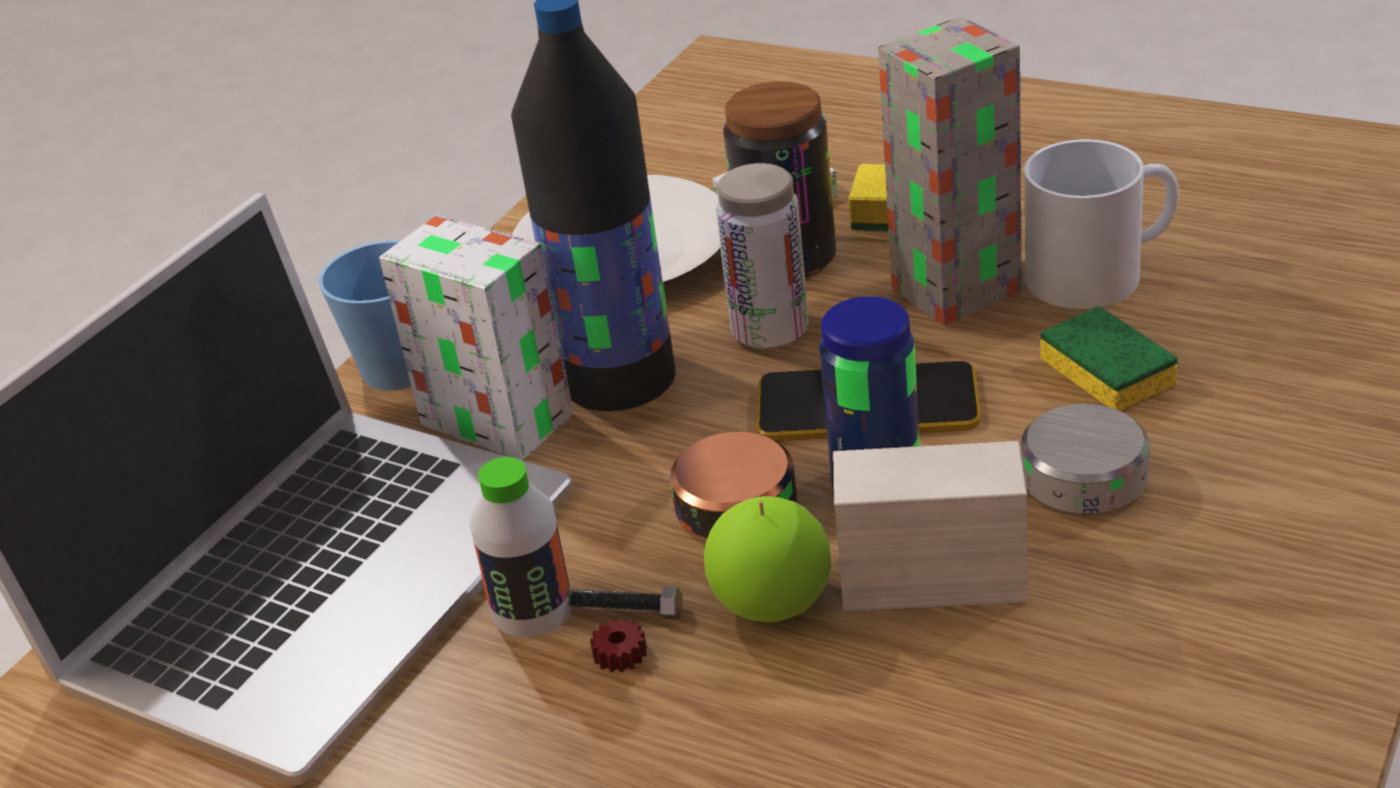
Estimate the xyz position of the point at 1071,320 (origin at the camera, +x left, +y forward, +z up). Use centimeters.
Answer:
(-27.6, 135.6, 5.5)

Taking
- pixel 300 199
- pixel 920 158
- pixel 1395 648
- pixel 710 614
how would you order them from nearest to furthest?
1. pixel 1395 648
2. pixel 710 614
3. pixel 920 158
4. pixel 300 199

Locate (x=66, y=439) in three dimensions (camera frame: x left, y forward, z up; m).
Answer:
(0.405, 1.167, -0.029)

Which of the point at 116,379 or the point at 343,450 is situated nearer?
the point at 116,379

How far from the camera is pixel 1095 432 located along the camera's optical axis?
48.44 inches

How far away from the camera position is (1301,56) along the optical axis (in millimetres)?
3006

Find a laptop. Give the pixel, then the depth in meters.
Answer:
(227, 513), 1.290 meters

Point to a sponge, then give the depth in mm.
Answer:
[1108,358], 1313 mm

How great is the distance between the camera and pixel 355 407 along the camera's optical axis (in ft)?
4.629

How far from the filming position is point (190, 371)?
124.8 centimetres

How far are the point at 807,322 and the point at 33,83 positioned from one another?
2.520m

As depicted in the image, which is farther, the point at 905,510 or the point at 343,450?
the point at 343,450

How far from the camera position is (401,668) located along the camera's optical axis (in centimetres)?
115.8

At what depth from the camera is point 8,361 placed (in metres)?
2.686

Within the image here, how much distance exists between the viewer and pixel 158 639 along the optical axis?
1199 mm

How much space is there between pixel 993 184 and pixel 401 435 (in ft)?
1.573

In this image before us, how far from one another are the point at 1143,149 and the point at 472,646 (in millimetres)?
775

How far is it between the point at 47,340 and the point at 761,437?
177.8 cm

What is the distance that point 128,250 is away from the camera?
2.914m
